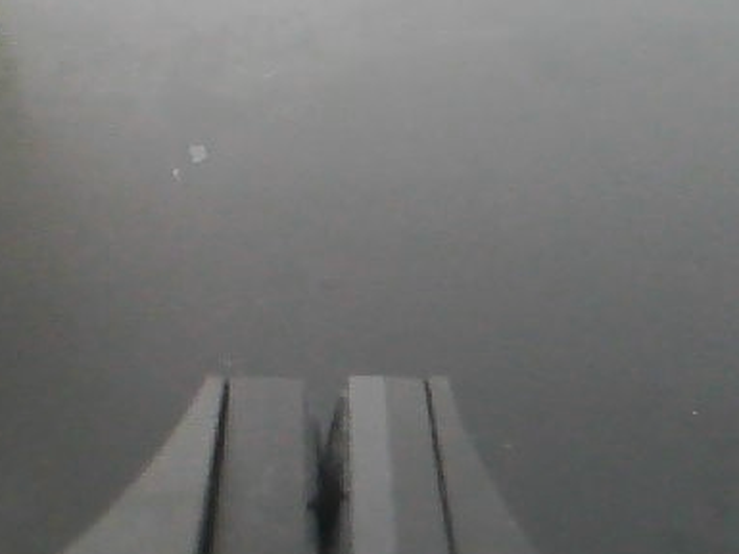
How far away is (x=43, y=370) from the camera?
319mm

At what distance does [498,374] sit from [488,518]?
21.6cm

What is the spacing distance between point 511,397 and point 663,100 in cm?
20.4

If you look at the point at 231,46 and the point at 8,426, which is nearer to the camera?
the point at 8,426

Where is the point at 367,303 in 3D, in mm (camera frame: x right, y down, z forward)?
(-1, 9, 338)

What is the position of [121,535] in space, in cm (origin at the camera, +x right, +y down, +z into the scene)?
(-2.2, 2.3, 8.6)

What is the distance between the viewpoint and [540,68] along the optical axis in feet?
1.540

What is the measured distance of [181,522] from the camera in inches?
3.46

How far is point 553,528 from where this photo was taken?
0.262 metres

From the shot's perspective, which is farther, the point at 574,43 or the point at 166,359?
the point at 574,43

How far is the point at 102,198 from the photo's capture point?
0.400 metres

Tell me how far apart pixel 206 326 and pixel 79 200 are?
0.107m

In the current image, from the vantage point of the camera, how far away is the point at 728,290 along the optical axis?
1.100 feet

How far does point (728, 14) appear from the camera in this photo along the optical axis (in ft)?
1.650

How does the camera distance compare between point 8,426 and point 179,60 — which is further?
point 179,60

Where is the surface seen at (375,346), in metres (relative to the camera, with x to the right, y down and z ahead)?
(0.002, 0.023, 0.321)

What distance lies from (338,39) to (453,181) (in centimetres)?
15.2

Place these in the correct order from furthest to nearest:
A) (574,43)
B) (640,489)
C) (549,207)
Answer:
1. (574,43)
2. (549,207)
3. (640,489)

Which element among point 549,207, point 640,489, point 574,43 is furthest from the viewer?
point 574,43

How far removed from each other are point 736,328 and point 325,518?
25.6 centimetres

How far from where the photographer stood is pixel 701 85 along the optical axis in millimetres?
447

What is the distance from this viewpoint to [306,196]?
39.4 cm

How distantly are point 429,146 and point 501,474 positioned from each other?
18.2cm
